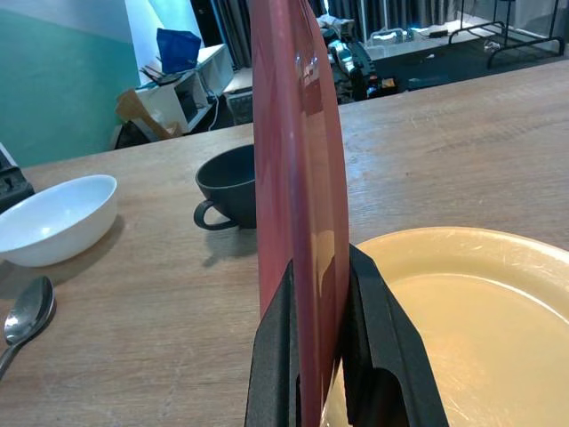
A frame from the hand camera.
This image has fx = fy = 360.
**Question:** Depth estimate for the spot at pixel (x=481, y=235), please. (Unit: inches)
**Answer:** Depth: 10.1 in.

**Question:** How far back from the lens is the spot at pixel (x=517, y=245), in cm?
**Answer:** I'd estimate 24.0 cm.

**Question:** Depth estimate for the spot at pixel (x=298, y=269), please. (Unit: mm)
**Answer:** About 66 mm.

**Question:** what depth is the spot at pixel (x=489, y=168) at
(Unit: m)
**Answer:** It's 0.351 m away.

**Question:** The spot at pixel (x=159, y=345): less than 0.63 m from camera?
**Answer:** Yes

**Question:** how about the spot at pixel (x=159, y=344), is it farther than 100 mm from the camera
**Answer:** Yes

